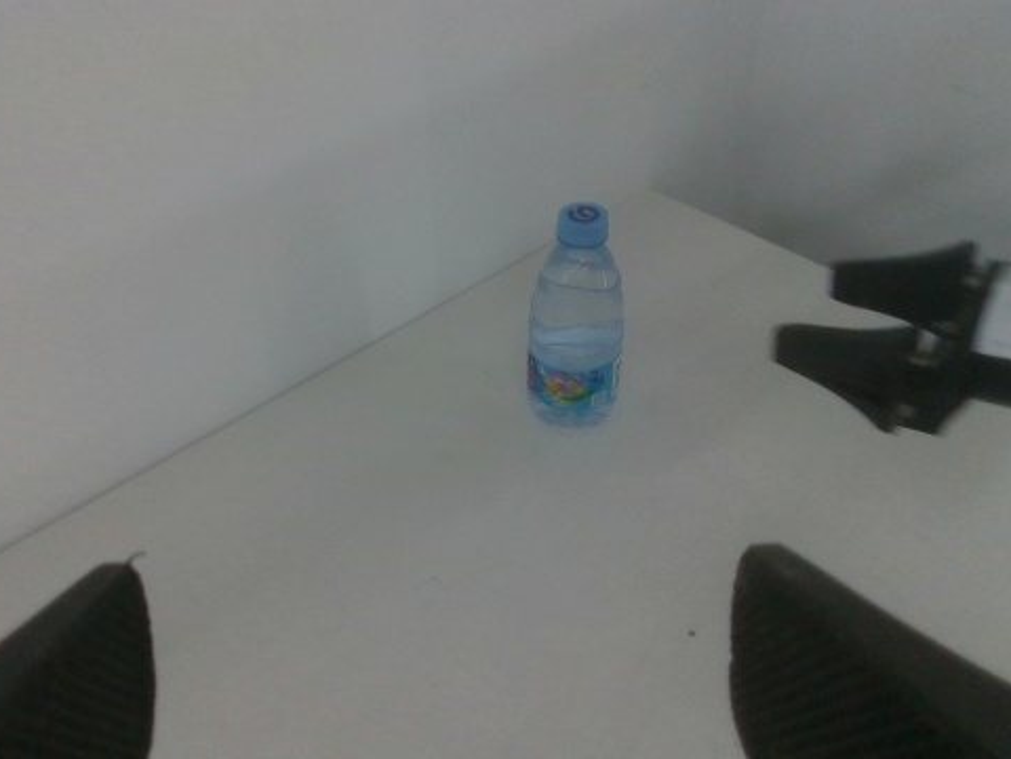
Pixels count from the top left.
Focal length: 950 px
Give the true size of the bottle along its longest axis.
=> Around 16.0 cm, longest side.
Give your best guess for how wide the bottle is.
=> About 6.0 cm.
